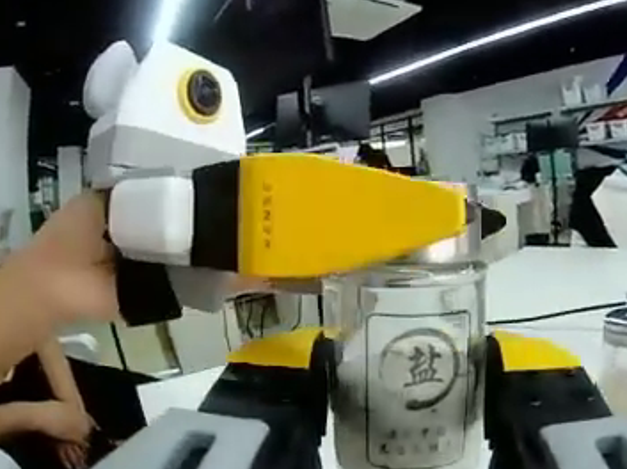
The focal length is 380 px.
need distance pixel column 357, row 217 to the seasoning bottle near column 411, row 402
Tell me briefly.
Just about 5.5 centimeters.
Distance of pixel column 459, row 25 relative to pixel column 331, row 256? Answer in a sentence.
It's about 461.6 centimeters.
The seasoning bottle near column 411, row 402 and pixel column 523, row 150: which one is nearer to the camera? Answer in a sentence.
It's the seasoning bottle near column 411, row 402.
